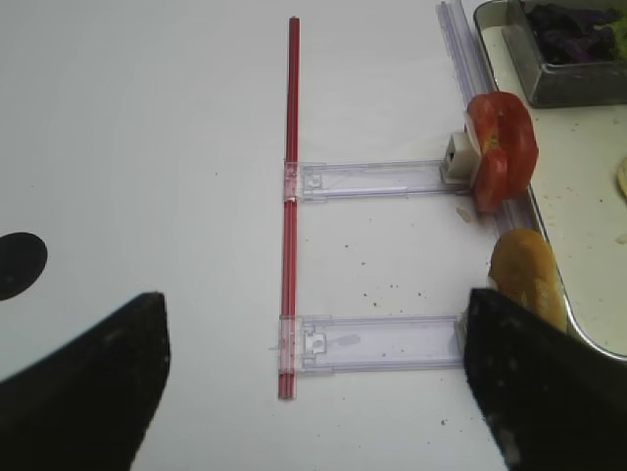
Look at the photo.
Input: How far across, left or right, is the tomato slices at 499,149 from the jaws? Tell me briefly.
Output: Measured left/right from the fingertips, the tomato slices at 499,149 sits 12.2 centimeters right.
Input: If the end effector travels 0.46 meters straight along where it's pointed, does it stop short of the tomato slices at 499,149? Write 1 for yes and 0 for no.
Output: 0
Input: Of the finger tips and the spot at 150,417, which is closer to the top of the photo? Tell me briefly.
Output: The finger tips are nearer the top of the photo than the spot at 150,417.
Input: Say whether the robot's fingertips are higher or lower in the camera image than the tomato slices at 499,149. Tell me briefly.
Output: In the camera image, the robot's fingertips appear lower than the tomato slices at 499,149.
